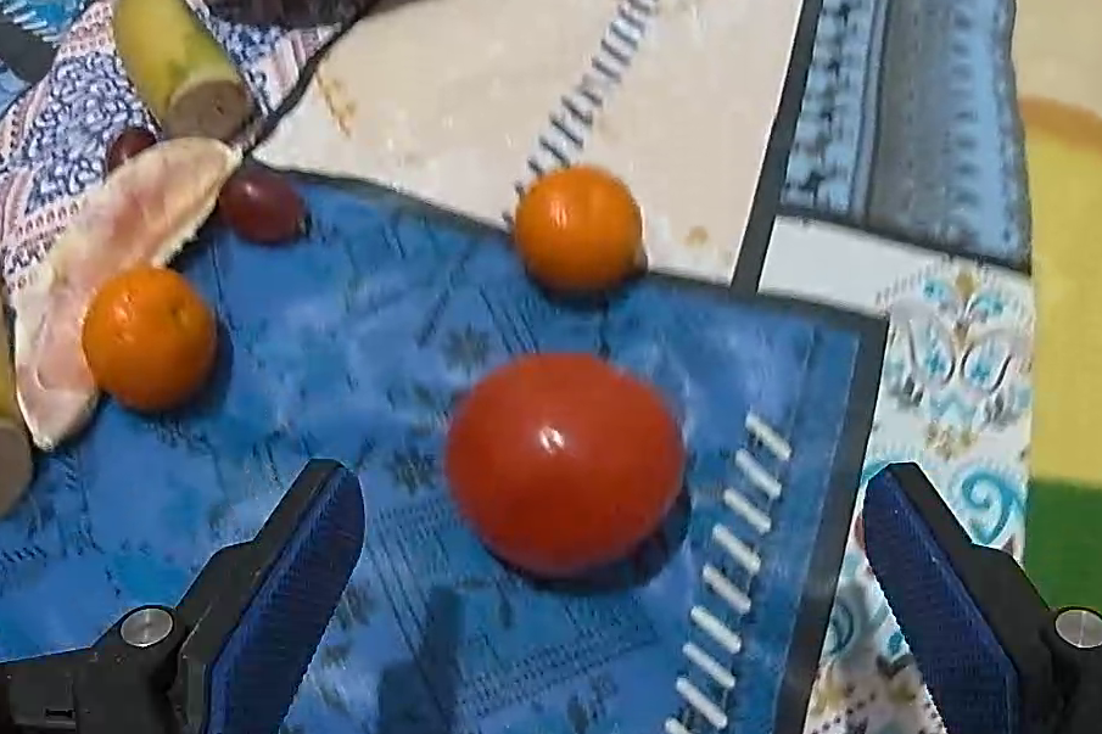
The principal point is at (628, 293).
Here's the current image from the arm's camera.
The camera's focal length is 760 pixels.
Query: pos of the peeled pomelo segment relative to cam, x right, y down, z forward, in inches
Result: -5.4, -1.0, 7.9
